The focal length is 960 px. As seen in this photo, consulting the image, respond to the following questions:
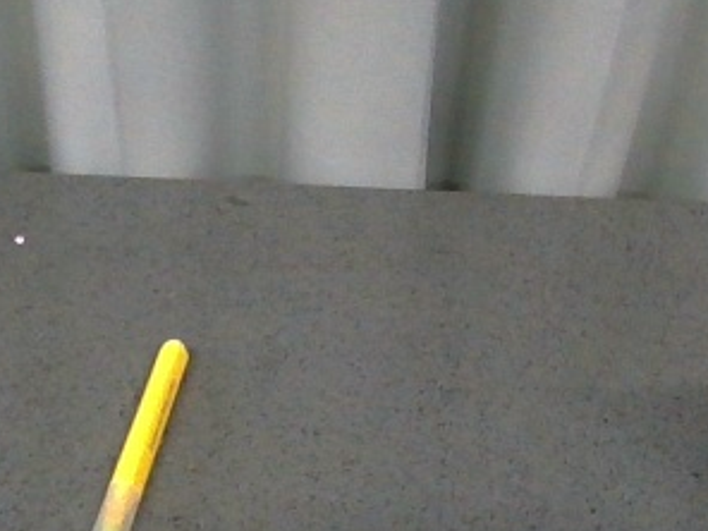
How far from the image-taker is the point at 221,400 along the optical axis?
0.49 m

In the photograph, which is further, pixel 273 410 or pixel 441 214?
pixel 441 214

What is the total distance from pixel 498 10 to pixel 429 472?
0.32 m

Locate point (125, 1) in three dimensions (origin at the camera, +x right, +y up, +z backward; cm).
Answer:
(-14.3, 16.5, -57.6)

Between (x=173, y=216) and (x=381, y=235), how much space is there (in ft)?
0.45

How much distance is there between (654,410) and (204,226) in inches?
11.46

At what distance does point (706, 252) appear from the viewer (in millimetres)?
640

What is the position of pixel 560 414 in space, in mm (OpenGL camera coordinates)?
(104, -75, -500)

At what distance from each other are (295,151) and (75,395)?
0.26 metres

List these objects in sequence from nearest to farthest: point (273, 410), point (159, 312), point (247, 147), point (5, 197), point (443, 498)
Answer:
1. point (443, 498)
2. point (273, 410)
3. point (159, 312)
4. point (5, 197)
5. point (247, 147)

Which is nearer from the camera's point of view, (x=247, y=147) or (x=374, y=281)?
(x=374, y=281)

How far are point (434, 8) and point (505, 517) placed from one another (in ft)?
1.03

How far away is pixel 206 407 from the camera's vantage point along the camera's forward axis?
0.48m

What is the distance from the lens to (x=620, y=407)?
0.51 metres

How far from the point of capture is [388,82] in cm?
62.6

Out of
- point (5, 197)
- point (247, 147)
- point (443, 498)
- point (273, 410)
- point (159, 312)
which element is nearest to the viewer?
point (443, 498)

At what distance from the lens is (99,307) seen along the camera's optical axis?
1.763ft

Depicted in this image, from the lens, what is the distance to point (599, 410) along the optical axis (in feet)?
1.66

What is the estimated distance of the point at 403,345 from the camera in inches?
21.05

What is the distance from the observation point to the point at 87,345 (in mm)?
511

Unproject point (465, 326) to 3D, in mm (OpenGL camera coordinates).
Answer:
(62, -34, -552)

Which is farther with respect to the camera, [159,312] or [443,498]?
[159,312]

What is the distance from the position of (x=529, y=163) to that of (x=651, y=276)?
0.389 ft
